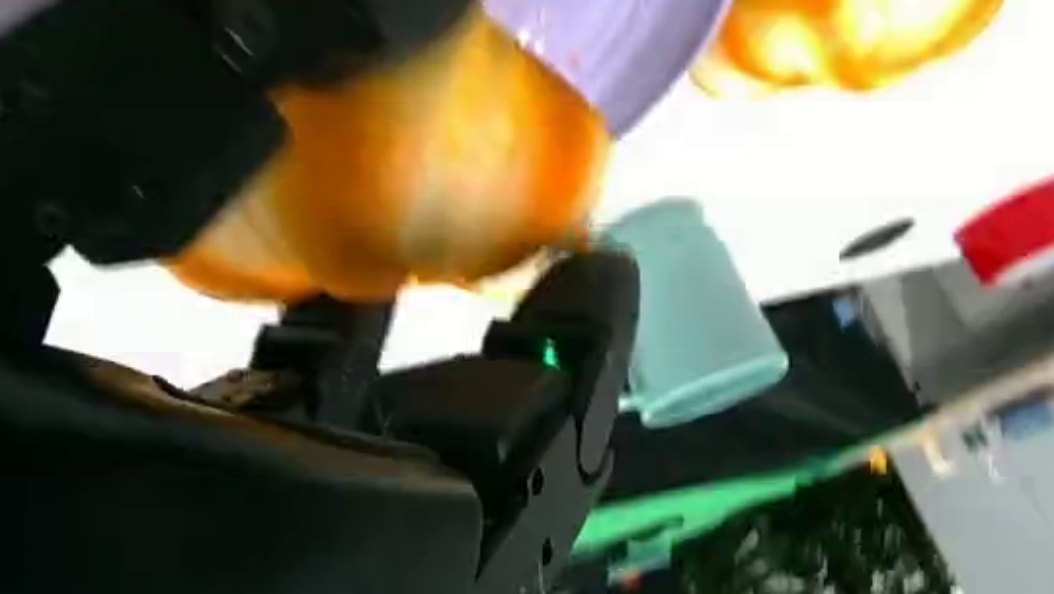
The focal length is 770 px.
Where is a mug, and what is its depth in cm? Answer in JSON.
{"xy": [711, 352], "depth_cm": 35.2}
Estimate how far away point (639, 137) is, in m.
0.325
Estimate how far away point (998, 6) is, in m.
0.232
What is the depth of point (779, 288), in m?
0.589
